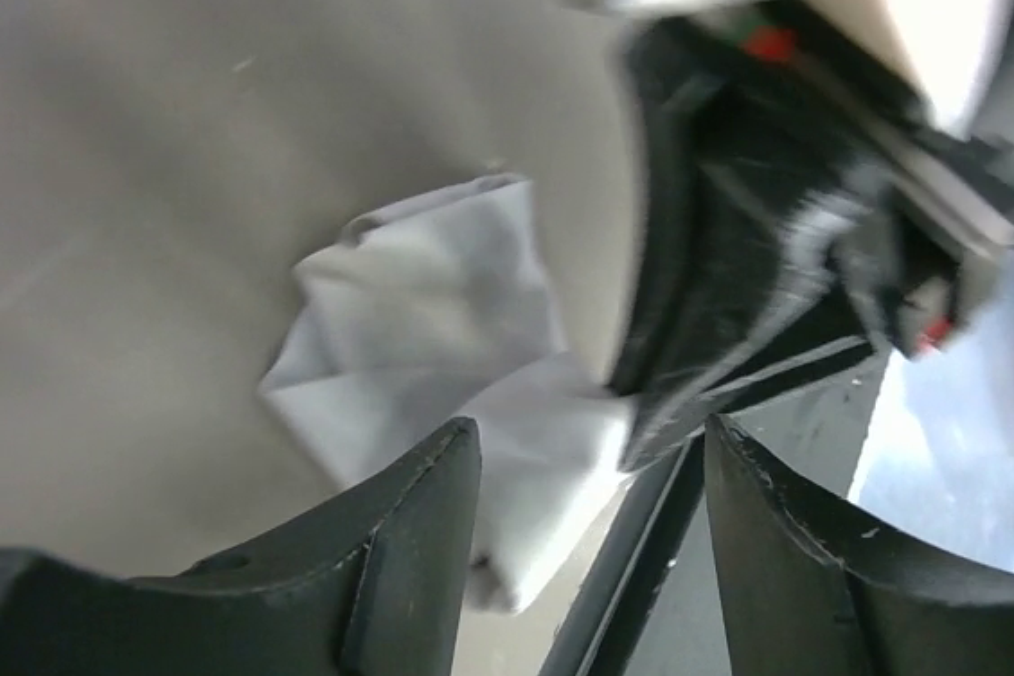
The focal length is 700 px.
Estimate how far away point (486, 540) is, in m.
0.159
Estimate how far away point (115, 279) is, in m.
0.149
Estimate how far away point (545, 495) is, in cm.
16.8
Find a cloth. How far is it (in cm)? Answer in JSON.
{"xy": [428, 322], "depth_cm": 20.5}
